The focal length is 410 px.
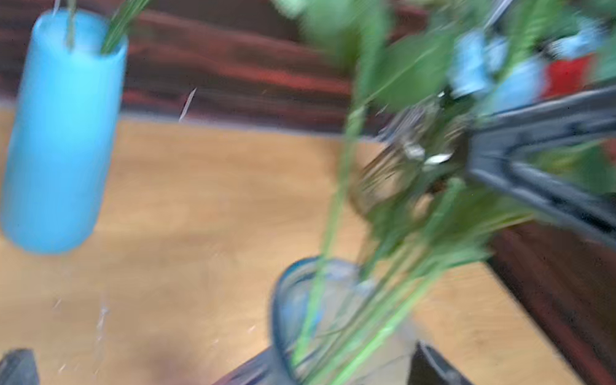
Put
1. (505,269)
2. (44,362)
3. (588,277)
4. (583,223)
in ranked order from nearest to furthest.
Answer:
(583,223) < (44,362) < (588,277) < (505,269)

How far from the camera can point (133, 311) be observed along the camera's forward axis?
1.308ft

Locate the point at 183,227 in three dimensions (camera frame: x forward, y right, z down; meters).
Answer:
(0.500, -0.153, 0.041)

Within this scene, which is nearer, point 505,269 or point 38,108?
point 38,108

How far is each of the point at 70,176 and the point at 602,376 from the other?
783 mm

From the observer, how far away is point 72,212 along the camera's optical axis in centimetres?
35.8

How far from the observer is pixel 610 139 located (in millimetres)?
158

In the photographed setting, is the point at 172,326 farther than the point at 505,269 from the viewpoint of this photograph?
No

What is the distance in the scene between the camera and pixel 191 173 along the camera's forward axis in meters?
0.568

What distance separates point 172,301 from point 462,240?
304 millimetres

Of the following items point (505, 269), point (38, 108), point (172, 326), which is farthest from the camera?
point (505, 269)

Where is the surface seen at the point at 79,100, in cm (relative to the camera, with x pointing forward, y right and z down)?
(28.9, -17.8, -6.6)

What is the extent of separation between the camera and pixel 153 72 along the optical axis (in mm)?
561

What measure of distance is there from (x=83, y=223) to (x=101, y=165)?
7.0 cm

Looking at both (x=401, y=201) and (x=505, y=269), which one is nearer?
(x=401, y=201)

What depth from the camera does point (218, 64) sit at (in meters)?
0.613

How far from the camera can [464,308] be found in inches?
27.39

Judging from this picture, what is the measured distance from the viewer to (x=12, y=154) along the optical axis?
1.013 ft

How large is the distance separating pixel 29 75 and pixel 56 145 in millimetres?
58

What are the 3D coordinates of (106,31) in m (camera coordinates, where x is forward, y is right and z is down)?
(0.305, -0.166, -0.125)

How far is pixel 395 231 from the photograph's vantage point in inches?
9.77

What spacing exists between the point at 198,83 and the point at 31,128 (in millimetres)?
350
